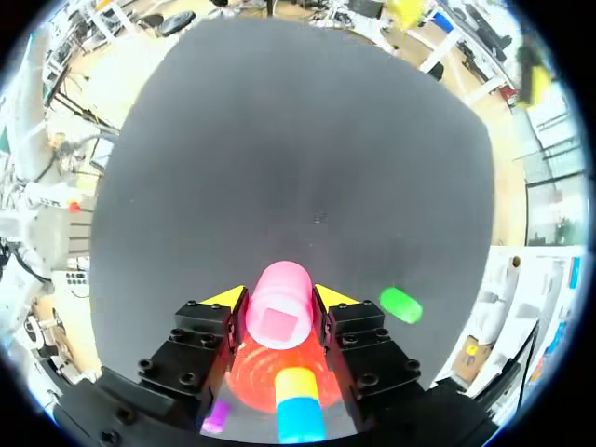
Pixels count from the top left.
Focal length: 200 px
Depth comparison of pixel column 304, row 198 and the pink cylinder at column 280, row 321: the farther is pixel column 304, row 198.
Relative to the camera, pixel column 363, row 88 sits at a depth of 21.2 cm.
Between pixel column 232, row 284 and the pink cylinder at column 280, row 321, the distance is 13.5 cm.
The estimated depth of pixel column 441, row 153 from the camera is 21.2 cm.
